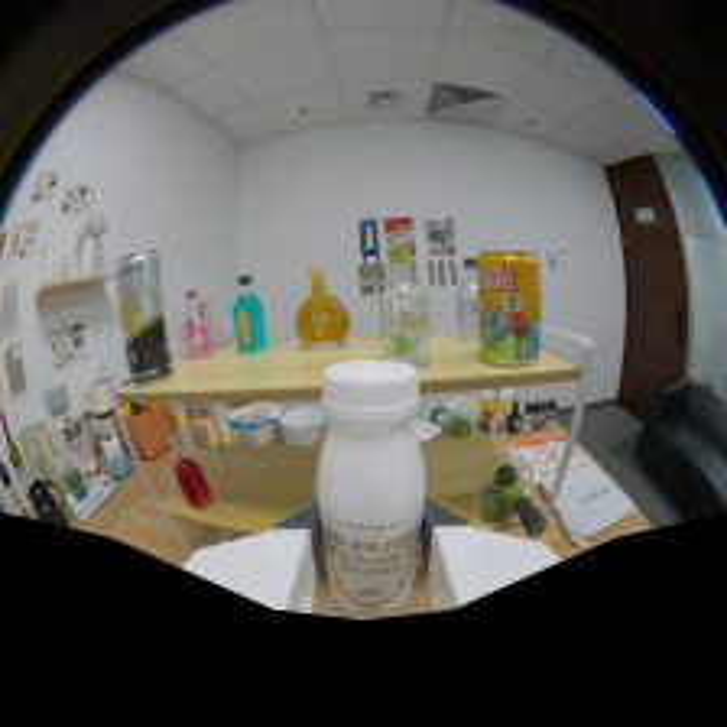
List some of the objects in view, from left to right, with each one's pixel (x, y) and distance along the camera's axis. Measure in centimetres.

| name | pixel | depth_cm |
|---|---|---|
| black silver can | [144, 332] | 22.2 |
| orange container | [150, 430] | 63.2 |
| red bottle | [189, 475] | 27.0 |
| pink glass bottle | [199, 342] | 33.8 |
| clear glass bottle | [248, 309] | 32.1 |
| clear glass bottle | [322, 322] | 32.3 |
| clear glass bottle | [404, 306] | 20.9 |
| clear glass bottle | [468, 309] | 29.7 |
| yellow drink can | [507, 280] | 18.6 |

